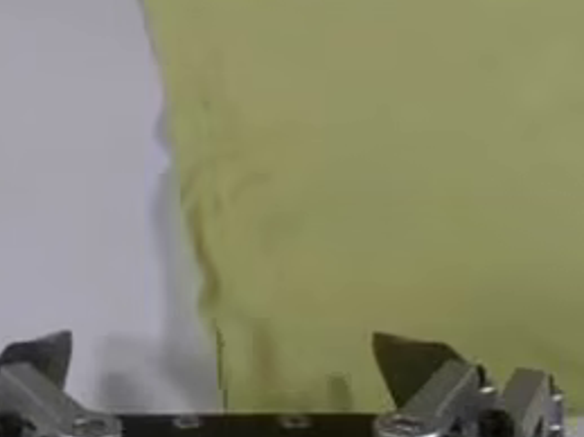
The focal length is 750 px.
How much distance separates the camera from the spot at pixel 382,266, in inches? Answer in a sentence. In camera coordinates, the spot at pixel 382,266 has a depth of 11.9 in.
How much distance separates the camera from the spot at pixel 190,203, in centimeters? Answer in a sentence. The spot at pixel 190,203 appears at a camera distance of 31.8 cm.
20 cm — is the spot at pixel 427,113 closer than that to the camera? no
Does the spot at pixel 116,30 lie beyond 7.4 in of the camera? yes
